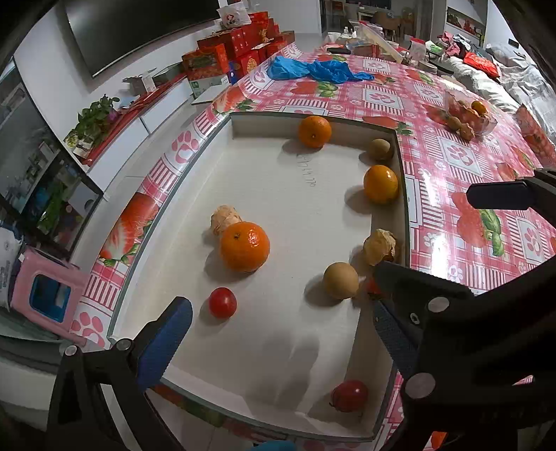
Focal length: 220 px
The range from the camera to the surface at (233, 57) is 144.1 cm.
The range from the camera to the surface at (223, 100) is 29.3 cm.
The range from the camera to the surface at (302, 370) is 13.0 cm.
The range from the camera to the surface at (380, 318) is 8.3 cm.
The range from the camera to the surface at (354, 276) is 14.2 cm.
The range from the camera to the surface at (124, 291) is 14.5 cm.
